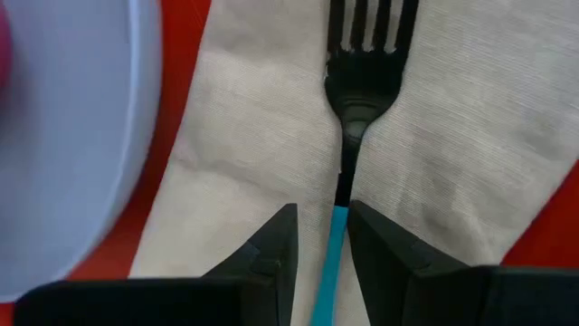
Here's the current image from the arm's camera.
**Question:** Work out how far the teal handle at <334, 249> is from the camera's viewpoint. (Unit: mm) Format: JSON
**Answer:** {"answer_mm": 103}

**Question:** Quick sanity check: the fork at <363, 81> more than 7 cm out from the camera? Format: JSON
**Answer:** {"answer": true}

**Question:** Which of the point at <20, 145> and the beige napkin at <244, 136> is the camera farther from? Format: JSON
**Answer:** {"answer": "point at <20, 145>"}

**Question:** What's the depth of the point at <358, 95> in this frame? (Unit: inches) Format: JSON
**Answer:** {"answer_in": 3.6}

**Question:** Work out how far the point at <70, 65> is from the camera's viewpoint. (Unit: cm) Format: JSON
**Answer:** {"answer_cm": 12.0}

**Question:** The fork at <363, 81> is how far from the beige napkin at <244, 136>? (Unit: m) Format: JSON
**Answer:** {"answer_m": 0.043}

